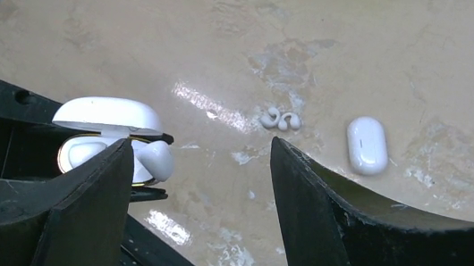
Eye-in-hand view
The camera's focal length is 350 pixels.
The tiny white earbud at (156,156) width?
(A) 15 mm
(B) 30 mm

(A)

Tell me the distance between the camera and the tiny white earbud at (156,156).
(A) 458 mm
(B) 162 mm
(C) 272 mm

(B)

